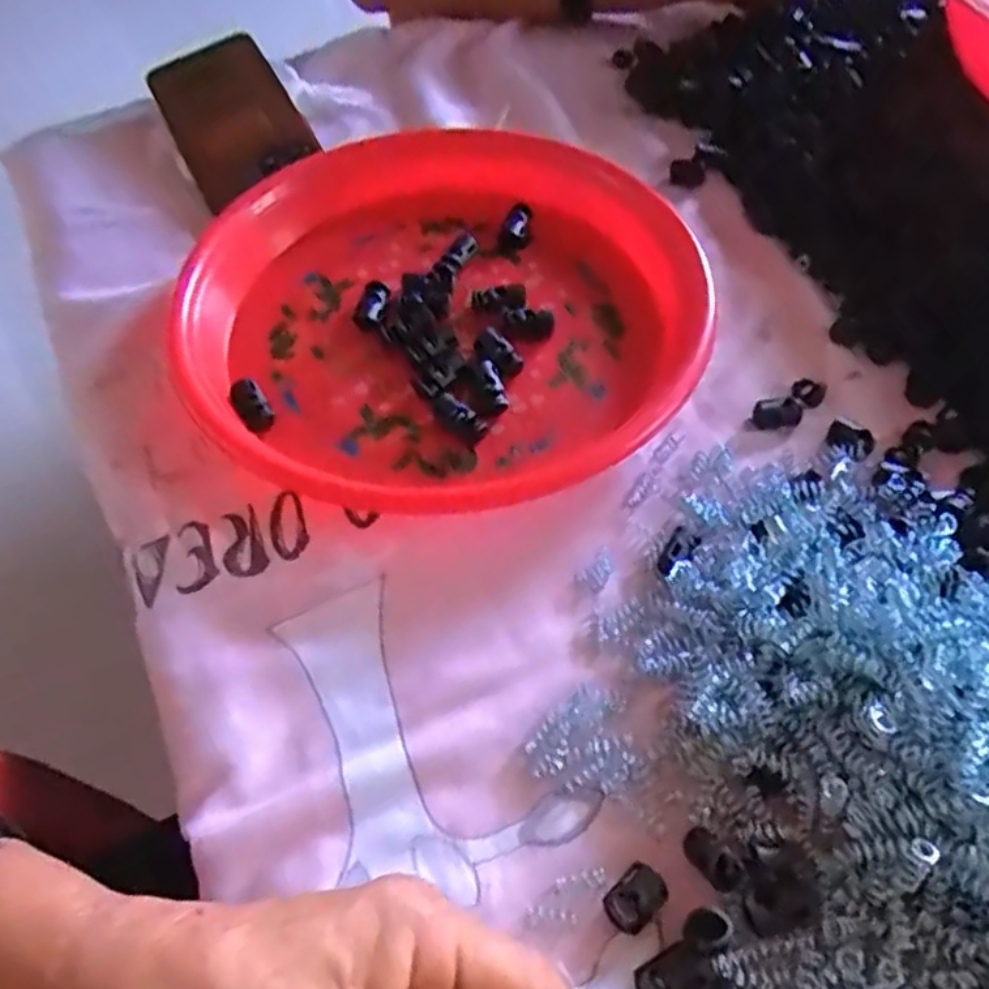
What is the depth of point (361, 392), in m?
0.363
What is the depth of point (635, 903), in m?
0.249
